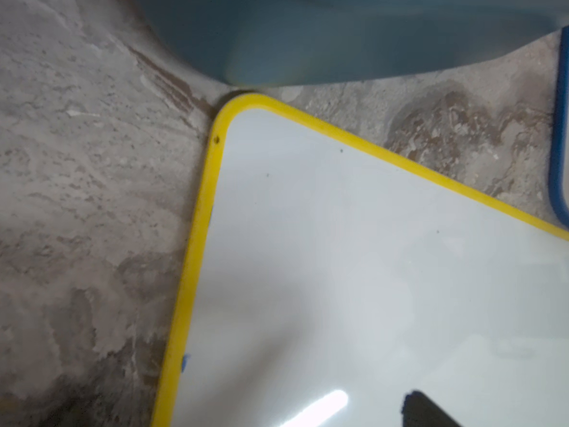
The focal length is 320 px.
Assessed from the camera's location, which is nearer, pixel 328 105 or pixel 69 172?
pixel 69 172

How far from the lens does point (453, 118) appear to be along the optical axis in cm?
19.8

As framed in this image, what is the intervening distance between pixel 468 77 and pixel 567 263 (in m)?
0.131

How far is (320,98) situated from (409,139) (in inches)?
2.20

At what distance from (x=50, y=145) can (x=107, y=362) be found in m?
0.067

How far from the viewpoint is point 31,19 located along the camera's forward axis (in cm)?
9.8

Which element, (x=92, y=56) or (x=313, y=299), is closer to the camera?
(x=92, y=56)

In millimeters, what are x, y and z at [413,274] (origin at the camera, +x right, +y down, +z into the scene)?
(61, 28, 164)

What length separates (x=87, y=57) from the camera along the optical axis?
4.14 inches

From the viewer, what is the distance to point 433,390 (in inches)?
6.30

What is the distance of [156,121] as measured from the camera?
0.373ft

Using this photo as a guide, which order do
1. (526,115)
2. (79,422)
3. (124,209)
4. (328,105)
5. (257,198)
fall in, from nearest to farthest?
1. (79,422)
2. (124,209)
3. (257,198)
4. (328,105)
5. (526,115)

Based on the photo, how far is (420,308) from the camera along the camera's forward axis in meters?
0.163

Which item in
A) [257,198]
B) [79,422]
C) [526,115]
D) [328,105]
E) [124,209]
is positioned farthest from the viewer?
[526,115]

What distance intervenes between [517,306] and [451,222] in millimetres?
65

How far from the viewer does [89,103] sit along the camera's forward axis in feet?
0.338

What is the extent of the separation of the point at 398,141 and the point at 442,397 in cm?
11.8

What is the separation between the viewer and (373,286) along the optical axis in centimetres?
15.1

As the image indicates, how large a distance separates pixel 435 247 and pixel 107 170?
155 millimetres

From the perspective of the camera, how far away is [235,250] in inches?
4.77

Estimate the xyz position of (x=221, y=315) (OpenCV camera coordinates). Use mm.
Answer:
(-24, 35, 115)

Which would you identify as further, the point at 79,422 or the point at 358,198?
the point at 358,198

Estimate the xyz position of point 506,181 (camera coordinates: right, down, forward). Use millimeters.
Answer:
(132, -18, 215)
